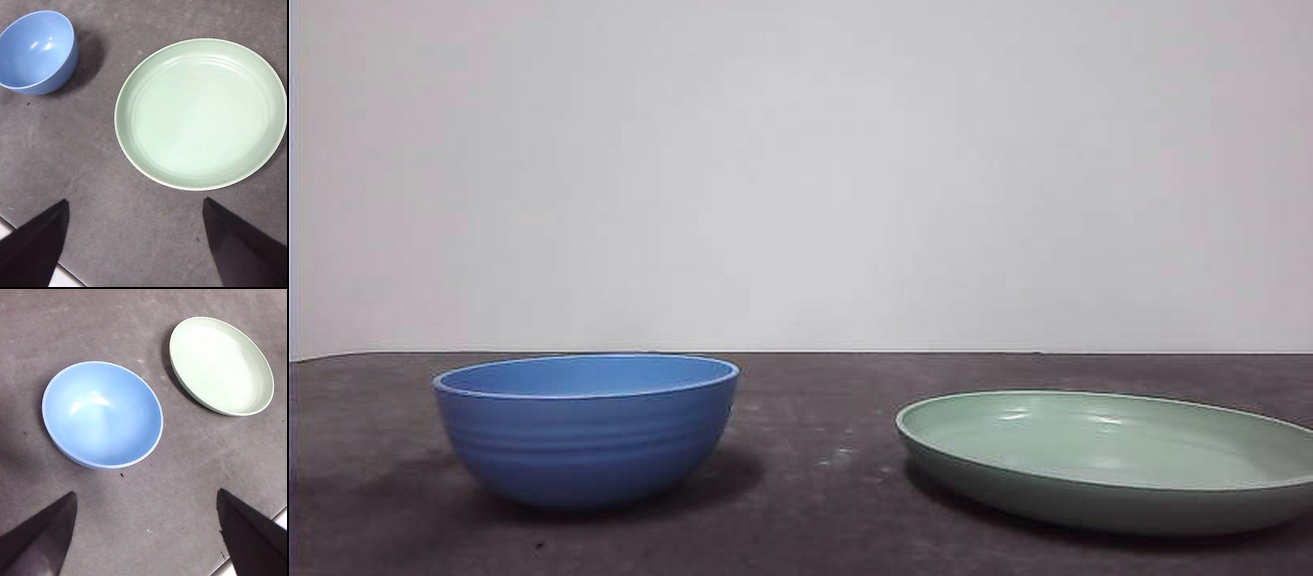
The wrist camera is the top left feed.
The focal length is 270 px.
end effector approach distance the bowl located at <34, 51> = 371 millimeters.
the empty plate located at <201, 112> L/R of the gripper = Right.
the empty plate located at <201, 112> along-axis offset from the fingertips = 233 millimeters.
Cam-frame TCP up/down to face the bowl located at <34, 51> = Up.
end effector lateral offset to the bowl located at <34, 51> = 168 millimeters to the left.
